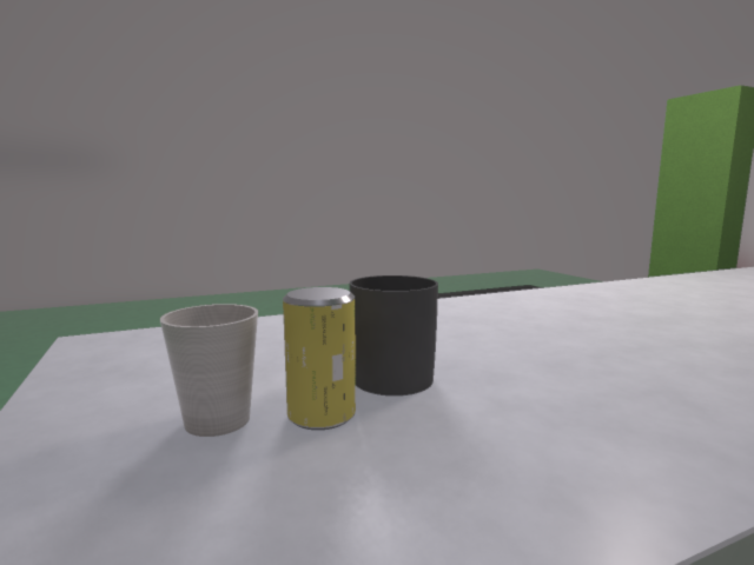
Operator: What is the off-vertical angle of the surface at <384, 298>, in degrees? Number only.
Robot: 0
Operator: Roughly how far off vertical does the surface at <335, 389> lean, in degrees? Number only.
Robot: 0
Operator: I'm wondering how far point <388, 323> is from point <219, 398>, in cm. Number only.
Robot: 17.7
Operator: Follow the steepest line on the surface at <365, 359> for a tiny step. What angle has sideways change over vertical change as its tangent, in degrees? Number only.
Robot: 2
